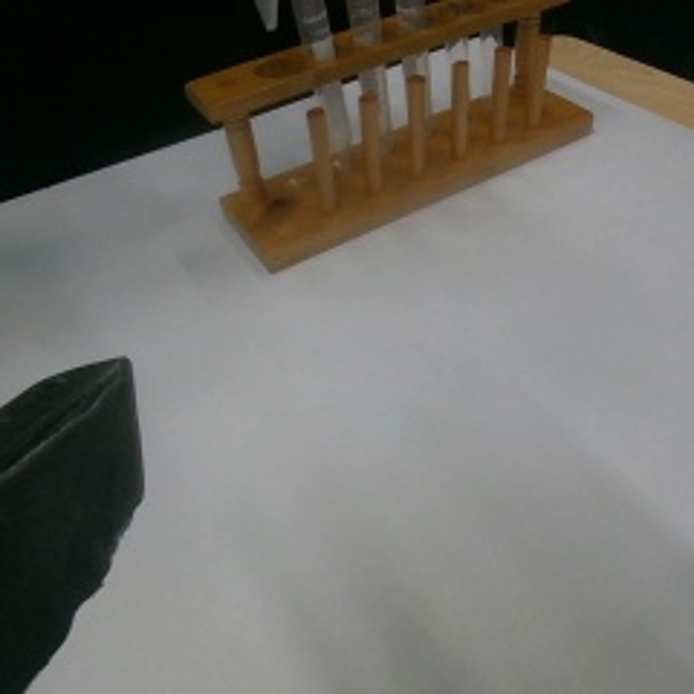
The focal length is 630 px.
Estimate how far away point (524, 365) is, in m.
0.28
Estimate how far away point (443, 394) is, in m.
0.28
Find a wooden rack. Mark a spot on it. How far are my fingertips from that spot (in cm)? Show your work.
Where the fingertips would meet: pixel (430, 383), depth ≈ 11.2 cm
Wooden rack: pixel (299, 209), depth ≈ 35.8 cm
Forward = object depth − fingertip depth = 35.8 − 11.2 = 24.6 cm
Right of the fingertips ≈ -5.5 cm
Down from the fingertips ≈ -8.4 cm
Distance = √(forward² + right² + down²) = √(24.6² + (-5.5)² + (-8.4)²) = 26.6 cm
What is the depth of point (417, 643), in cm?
20.5
